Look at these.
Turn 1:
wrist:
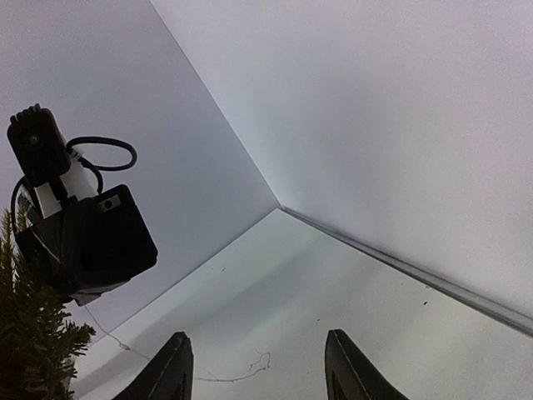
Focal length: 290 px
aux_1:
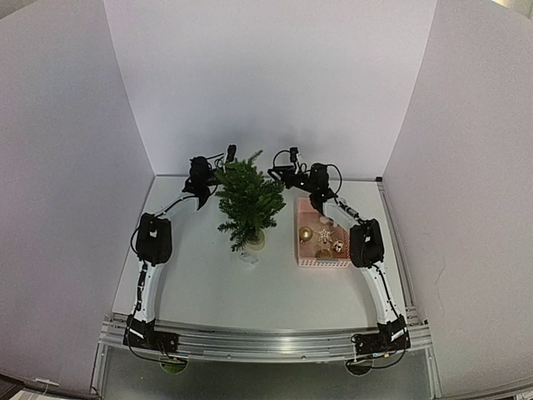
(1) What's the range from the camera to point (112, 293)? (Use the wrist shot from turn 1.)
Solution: 62.3 cm
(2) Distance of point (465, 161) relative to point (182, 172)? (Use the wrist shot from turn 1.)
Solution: 57.1 cm
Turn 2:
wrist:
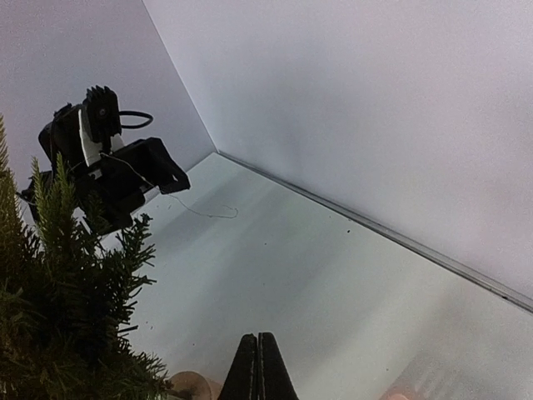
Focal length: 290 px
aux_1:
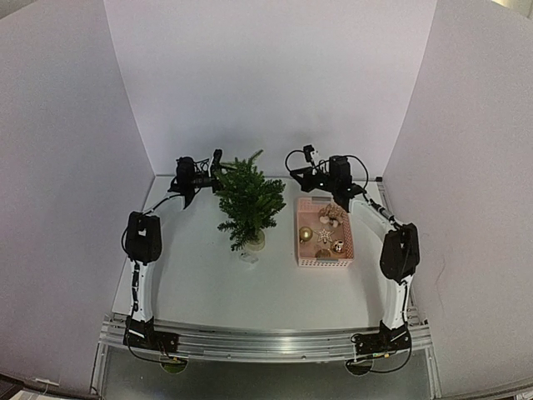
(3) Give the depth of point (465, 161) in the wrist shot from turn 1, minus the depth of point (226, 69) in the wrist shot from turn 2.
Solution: -30.7 cm
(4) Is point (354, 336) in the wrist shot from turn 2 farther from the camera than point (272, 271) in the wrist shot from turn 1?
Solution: no
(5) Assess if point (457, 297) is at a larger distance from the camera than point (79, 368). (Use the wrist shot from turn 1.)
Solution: no
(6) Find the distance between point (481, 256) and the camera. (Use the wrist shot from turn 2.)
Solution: 30.0 cm
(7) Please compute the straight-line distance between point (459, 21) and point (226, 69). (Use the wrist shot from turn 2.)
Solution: 41.3 cm
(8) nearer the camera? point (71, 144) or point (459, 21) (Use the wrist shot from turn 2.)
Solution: point (459, 21)
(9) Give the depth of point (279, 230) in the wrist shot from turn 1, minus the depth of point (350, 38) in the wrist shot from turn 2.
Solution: 35.7 cm
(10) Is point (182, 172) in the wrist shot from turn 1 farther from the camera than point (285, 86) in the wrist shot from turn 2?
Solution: yes
